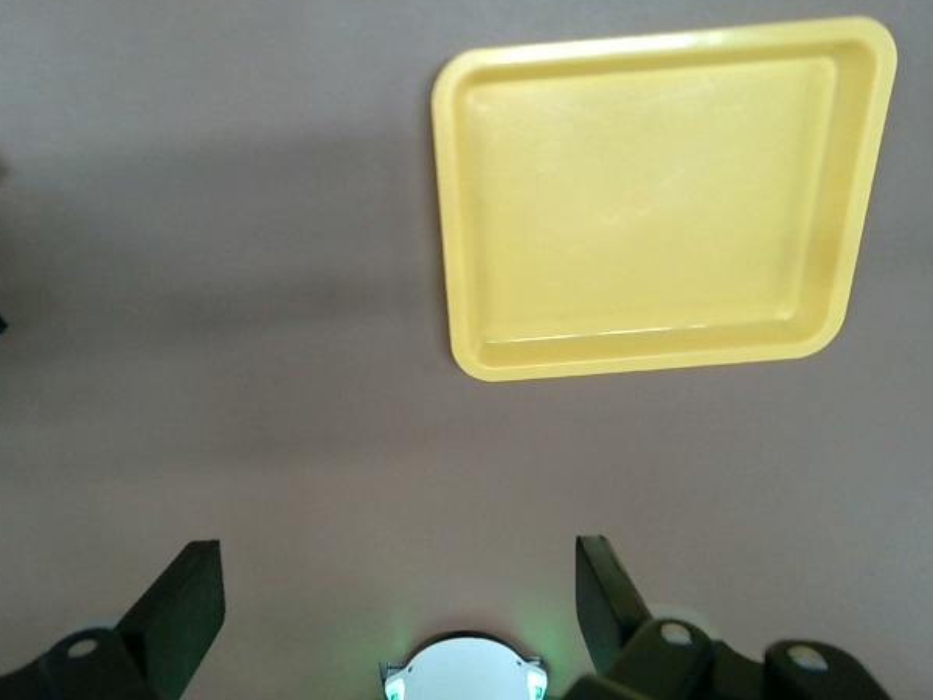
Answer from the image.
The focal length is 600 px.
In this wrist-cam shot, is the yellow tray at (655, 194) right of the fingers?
yep
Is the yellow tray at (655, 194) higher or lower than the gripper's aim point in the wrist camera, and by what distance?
About 5.2 in up.
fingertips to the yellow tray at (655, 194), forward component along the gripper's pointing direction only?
Roughly 13.2 in.
